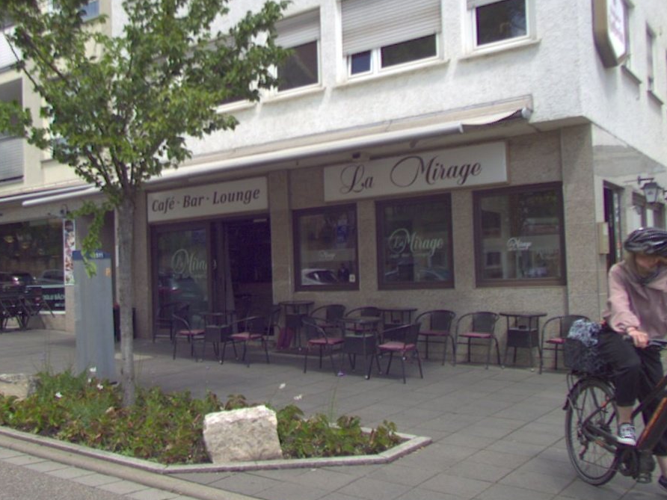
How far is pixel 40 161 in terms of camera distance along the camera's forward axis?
625 inches

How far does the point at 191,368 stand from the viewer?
33.2 ft

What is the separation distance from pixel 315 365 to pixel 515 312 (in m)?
2.83

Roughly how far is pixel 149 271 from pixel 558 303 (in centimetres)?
770

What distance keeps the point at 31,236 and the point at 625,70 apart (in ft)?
66.1

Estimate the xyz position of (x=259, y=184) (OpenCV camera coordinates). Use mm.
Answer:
(-1313, -1102, 13046)

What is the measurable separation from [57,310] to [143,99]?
10502 mm

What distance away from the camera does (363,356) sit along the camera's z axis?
35.0ft

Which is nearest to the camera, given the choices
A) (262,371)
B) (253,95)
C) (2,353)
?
(253,95)

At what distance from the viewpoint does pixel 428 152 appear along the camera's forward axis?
11429mm

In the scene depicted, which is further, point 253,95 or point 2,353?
point 2,353

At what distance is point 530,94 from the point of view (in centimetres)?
1019

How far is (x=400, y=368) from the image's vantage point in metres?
10.0

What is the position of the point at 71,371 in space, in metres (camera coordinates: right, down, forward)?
(-3.56, 1.62, 9.75)

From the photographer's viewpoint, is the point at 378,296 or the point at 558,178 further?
the point at 378,296

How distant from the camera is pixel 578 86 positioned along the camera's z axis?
390 inches

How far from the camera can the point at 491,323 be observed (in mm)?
10954

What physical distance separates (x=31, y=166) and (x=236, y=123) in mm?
10191

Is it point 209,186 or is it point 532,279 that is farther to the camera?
point 209,186

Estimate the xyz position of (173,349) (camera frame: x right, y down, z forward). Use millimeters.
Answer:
(-2678, 1620, 12196)

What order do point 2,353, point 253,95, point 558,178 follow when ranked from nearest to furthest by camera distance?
point 253,95 < point 558,178 < point 2,353

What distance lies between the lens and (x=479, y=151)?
11.1 m

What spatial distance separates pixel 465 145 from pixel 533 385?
370 cm
